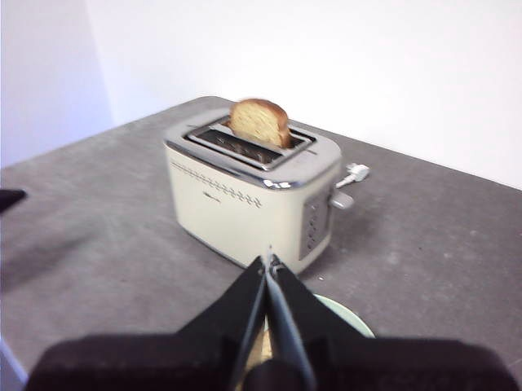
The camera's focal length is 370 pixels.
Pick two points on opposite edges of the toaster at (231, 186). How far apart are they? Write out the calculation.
True size ≈ 25.5 cm
Edge pixels: (170, 174), (342, 208)
Size in pixels = √((342 − 170)² + (208 − 174)²) = 175 px
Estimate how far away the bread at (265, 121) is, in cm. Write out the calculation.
True size ≈ 8.7 cm
Edge pixels: (230, 113), (287, 127)
Size in pixels = √((287 − 230)² + (127 − 113)²) = 59 px
Distance from the camera = focal length × true size / size in pixels = 370 × 8.7 / 59 = 54.6 cm
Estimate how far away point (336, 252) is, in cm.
58.5
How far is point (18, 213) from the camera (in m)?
0.671
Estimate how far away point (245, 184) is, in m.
0.444
